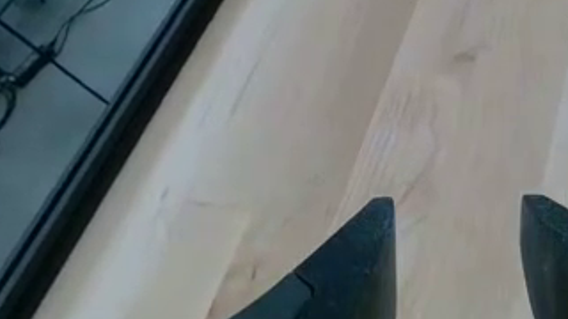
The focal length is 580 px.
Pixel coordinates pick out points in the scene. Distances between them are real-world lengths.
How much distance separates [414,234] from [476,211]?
2.9 cm

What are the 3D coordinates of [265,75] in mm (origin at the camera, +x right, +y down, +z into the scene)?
(-10, -52, 359)

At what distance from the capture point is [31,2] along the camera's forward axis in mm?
2817

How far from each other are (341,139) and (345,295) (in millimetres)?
235

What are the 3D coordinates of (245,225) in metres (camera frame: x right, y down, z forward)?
(-0.018, 0.033, 0.305)

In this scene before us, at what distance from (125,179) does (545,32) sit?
0.26m

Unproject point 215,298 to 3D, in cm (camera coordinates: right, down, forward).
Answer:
(-3.1, 6.6, 29.1)

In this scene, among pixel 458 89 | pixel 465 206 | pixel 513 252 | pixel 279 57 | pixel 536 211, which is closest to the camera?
pixel 536 211

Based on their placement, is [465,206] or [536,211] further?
[465,206]

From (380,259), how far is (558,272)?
27mm

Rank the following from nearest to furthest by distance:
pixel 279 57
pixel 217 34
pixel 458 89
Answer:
pixel 458 89, pixel 279 57, pixel 217 34

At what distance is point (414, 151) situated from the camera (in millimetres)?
274

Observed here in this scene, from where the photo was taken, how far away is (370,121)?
29.8 cm

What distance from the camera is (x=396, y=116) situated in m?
0.29

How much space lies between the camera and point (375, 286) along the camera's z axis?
0.08m

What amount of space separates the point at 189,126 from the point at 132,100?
44mm

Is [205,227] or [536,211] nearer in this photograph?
[536,211]

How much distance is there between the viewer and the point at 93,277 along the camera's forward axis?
1.126 ft

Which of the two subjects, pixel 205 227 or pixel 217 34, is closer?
pixel 205 227

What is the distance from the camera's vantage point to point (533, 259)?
9.2cm

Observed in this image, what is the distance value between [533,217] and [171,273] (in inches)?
9.77

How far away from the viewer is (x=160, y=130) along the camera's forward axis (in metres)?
0.38

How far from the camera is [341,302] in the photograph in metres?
0.07
